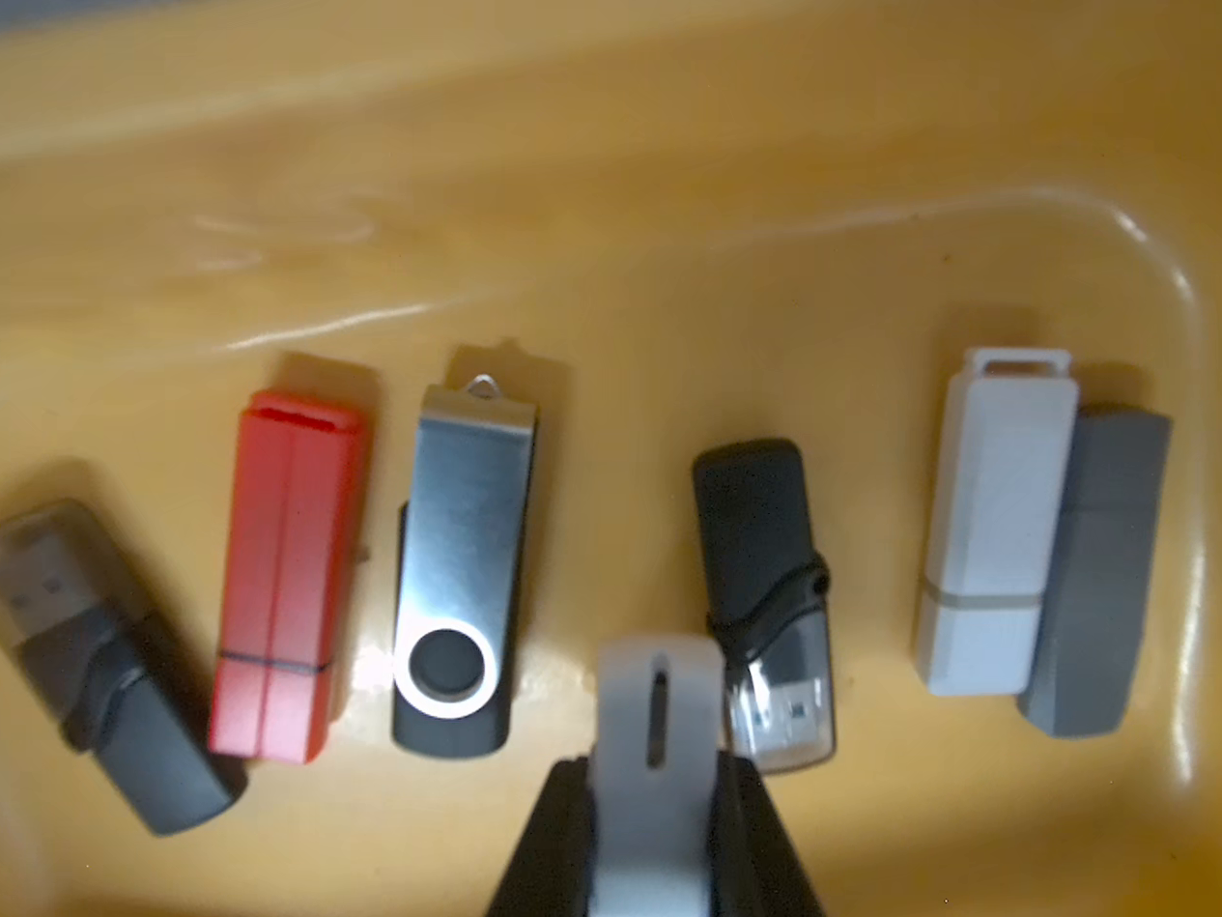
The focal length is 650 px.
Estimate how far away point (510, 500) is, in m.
0.098
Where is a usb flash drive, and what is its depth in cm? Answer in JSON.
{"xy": [767, 550], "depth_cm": 10.3}
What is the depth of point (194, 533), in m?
0.105
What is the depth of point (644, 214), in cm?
9.7
